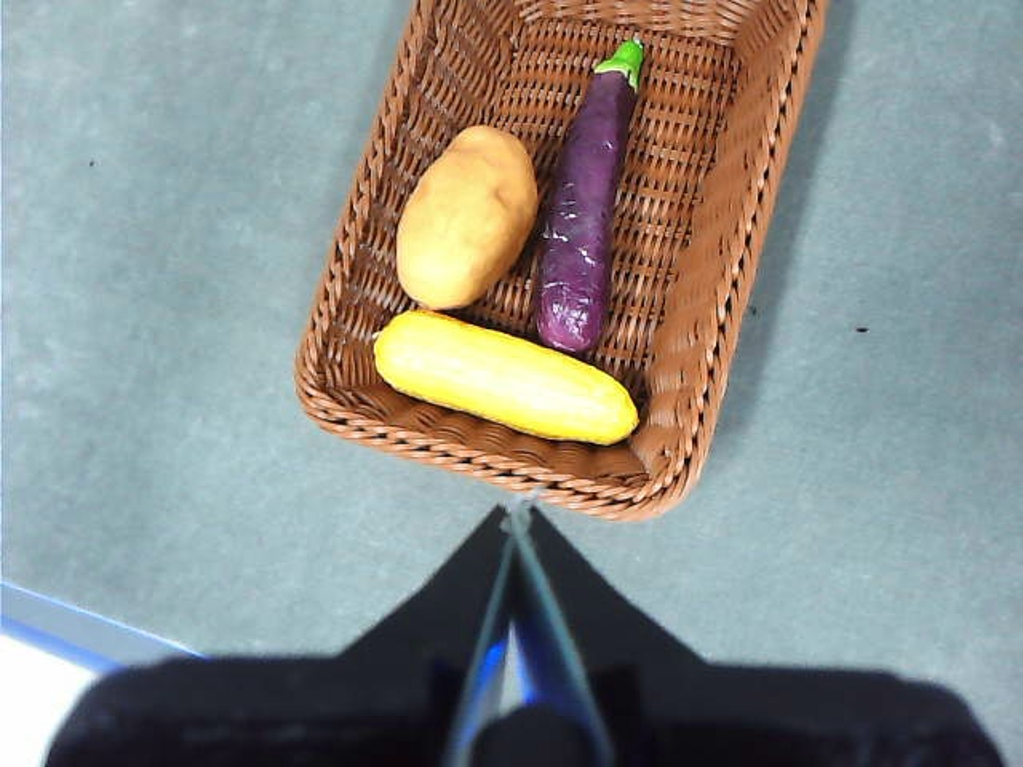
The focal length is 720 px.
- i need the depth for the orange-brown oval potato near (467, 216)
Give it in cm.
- about 32.7 cm
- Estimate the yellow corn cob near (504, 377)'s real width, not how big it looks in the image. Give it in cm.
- about 4.1 cm
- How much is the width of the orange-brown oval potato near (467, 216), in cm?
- about 5.7 cm
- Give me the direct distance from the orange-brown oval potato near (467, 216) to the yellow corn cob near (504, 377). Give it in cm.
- about 7.5 cm
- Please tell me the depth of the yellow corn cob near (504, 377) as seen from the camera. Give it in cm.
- about 33.2 cm
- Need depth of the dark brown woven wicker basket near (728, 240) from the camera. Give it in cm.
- about 32.3 cm
